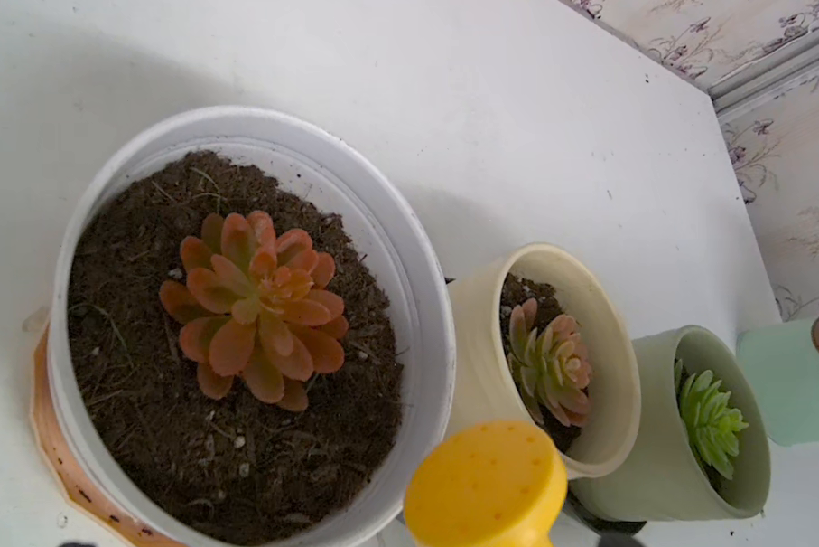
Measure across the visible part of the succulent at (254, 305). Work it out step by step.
Actual size ≈ 4.9 cm
Edge pixels: (243, 378), (268, 216)
Size in the image = √((268 − 243)² + (378 − 216)²) = 164 px
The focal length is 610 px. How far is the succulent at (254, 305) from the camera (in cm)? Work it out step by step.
Depth = focal length × actual size / size in the image = 610 × 4.9 / 164 = 18.2 cm
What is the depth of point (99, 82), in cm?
30.9
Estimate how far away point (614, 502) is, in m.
0.36
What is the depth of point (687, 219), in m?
0.64
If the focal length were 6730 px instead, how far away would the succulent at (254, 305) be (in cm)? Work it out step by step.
Depth = focal length × actual size / size in the image = 6730 × 4.9 / 164 = 201.1 cm
